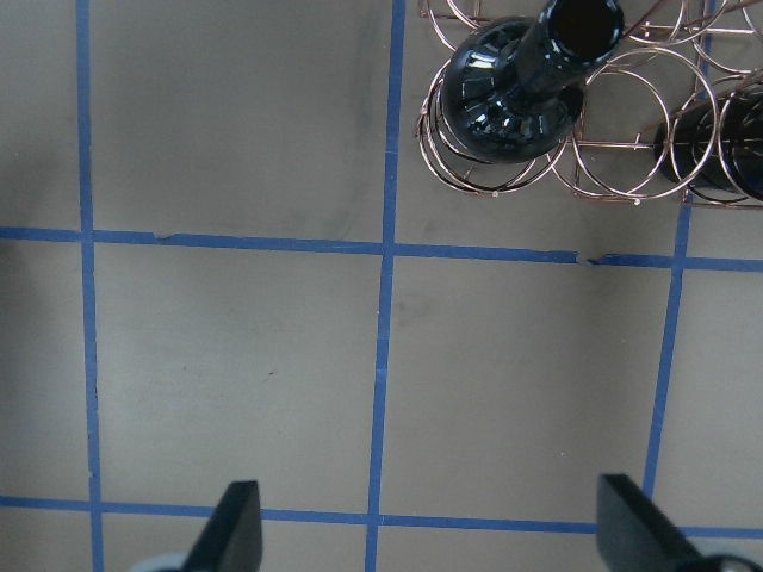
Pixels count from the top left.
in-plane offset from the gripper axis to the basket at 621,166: right: 18 cm, up: 13 cm
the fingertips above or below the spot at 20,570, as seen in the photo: above
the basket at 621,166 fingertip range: 36 cm
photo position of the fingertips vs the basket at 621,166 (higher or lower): lower
